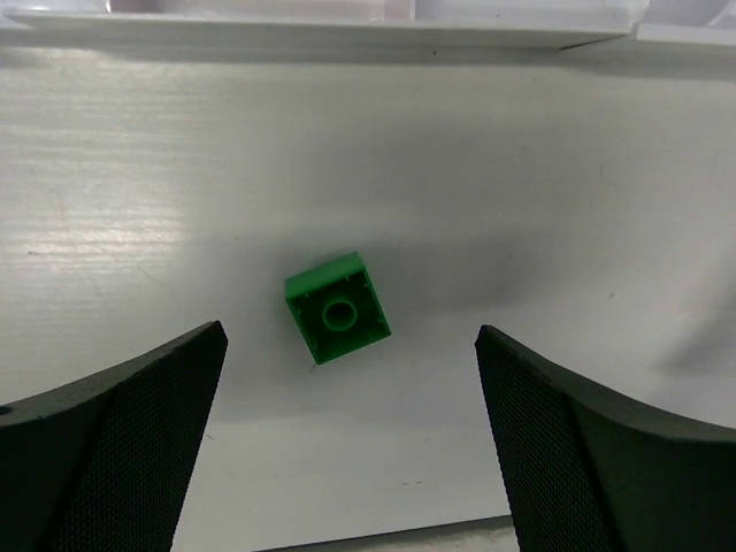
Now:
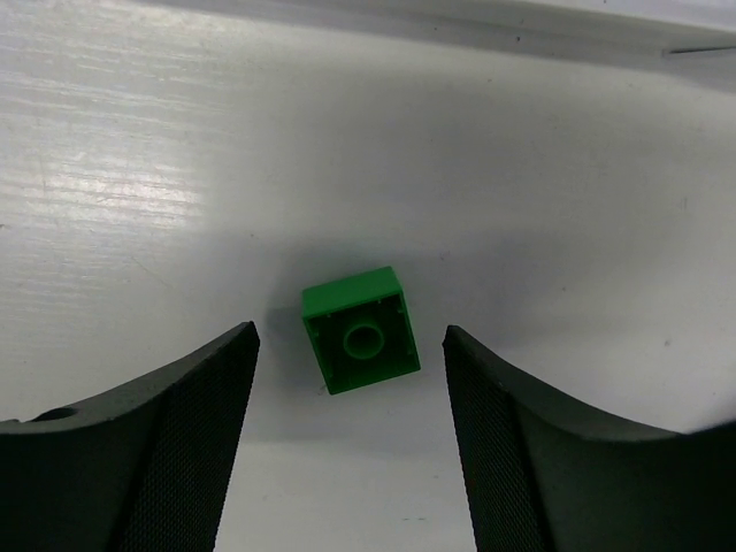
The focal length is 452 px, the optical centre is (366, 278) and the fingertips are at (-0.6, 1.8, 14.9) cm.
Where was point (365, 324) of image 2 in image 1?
[339, 300]
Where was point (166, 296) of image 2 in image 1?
[169, 298]
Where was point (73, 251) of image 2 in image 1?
[89, 268]
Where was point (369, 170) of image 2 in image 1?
[328, 175]
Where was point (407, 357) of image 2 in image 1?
[378, 324]
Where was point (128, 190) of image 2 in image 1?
[131, 212]
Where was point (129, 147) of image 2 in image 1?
[129, 176]
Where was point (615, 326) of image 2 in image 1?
[564, 284]
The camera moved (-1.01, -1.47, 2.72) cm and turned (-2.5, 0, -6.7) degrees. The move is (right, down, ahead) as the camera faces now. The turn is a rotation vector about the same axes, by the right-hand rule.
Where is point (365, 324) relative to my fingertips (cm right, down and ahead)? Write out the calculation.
Same point in image 1: (339, 300)
Lens distortion: small
Corrected for the turn = (339, 300) rotated by (2.5, 0, 6.7) degrees = (338, 277)
Shift in y = 277 - 324 = -47 px
Pixels from centre = 277 - 278 = -1 px
Depth = (focal length * move down - pixels from centre * move ahead) / shift = (452 * (-1.47) - (-1) * 2.72) / (-47) = (-664.44 - (-2.72)) / (-47) = -661.72 / (-47) = 14.1 cm
Right of the camera = (x - centre x) * depth / focal length = (365 - 366) * 14.1 / 452 = 0.0 cm
Down from the camera = (y - centre y) * depth / focal length = (324 - 278) * 14.1 / 452 = 1.4 cm
From the fingertips = (right, down, depth) - fingertips = (0.0, 1.4, 14.1) - (-0.6, 1.8, 14.9) = (0.6, -0.4, -0.8) cm
If I closed now, would that point be between the fingertips? yes
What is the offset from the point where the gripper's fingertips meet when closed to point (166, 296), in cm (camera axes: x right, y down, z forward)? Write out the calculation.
Same point in image 1: (169, 298)
Lens distortion: small
Corrected for the turn = (169, 298) rotated by (2.5, 0, 6.7) degrees = (169, 255)
Shift in y = 255 - 296 = -41 px
Pixels from centre = 255 - 278 = -23 px
Depth = (focal length * move down - pixels from centre * move ahead) / shift = (452 * (-1.47) - (-23) * 2.72) / (-41) = (-664.44 - (-62.56)) / (-41) = -601.88 / (-41) = 14.7 cm
Right of the camera = (x - centre x) * depth / focal length = (166 - 366) * 14.7 / 452 = -6.5 cm
Down from the camera = (y - centre y) * depth / focal length = (296 - 278) * 14.7 / 452 = 0.6 cm
From the fingertips = (right, down, depth) - fingertips = (-6.5, 0.6, 14.7) - (-0.6, 1.8, 14.9) = (-5.9, -1.2, -0.2) cm
If I closed now, would that point be between the fingertips? no
